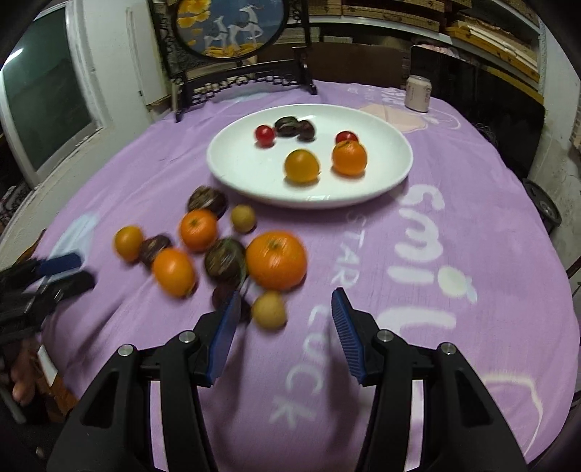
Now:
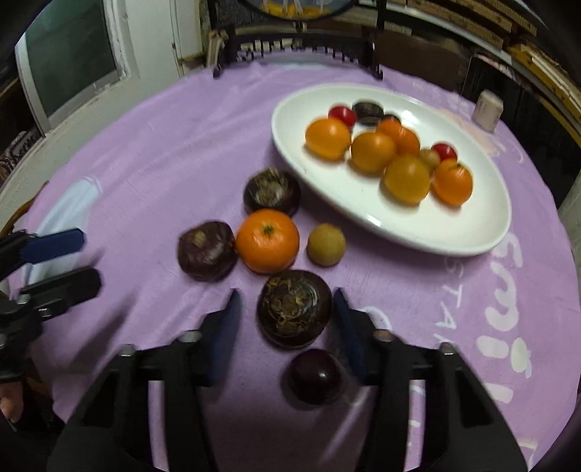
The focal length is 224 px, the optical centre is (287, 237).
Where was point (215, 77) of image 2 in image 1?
[177, 120]
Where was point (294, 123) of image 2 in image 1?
[229, 146]
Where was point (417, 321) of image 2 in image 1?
[318, 259]
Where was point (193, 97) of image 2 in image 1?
[160, 141]
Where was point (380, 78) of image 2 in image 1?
[314, 92]
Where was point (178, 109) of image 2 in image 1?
[150, 152]
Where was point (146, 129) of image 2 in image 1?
[127, 171]
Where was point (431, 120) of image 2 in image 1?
[346, 116]
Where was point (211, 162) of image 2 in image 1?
[174, 186]
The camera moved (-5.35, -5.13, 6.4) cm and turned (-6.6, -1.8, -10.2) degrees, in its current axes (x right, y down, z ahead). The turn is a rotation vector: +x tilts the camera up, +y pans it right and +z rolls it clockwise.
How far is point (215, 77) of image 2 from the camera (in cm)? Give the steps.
Match in image 1: (177, 120)
Lens distortion: too large to triangulate
Depth by eye ≈ 38.9 cm
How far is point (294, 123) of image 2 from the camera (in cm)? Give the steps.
Match in image 1: (229, 146)
Lens distortion: too large to triangulate
Depth by eye ≈ 20.1 cm
